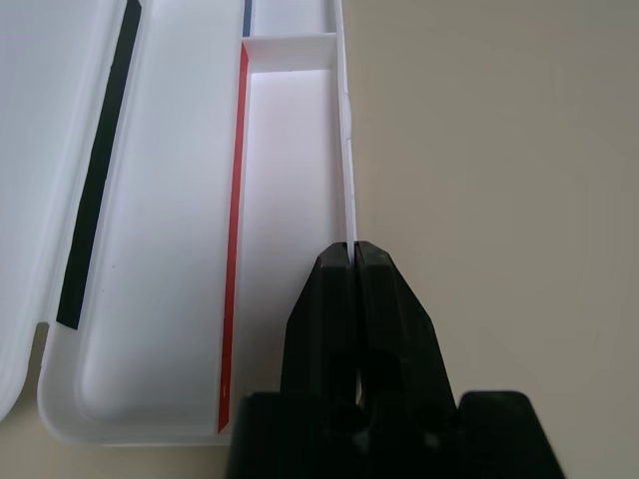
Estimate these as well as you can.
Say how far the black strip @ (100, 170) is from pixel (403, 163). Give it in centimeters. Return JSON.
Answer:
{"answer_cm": 10.8}
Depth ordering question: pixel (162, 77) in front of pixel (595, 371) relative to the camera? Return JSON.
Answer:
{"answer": false}
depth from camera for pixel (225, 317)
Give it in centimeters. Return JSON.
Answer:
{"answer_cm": 12.2}
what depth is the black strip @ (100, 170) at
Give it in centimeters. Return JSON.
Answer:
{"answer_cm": 13.8}
